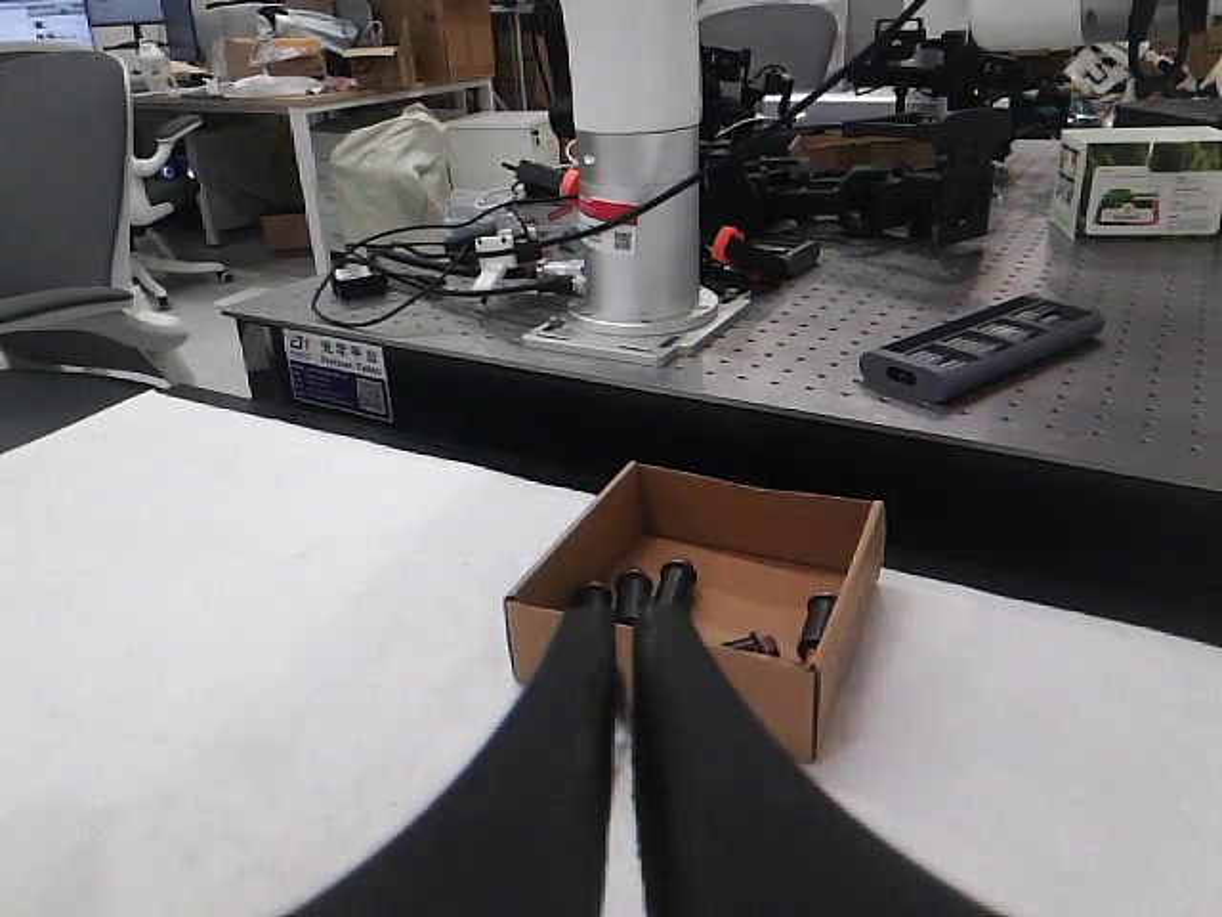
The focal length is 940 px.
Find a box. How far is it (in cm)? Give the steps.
Location: (1127, 180)
Endpoints: (1137, 128), (1137, 235)
Apparent size = 235 - 128 = 107 px
Real size: about 10.3 cm
Distance = focal length * real size / apparent size = 940 * 10.3 / 107 = 90.5 cm
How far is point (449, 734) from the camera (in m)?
0.436
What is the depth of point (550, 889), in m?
0.063
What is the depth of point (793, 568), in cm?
54.2
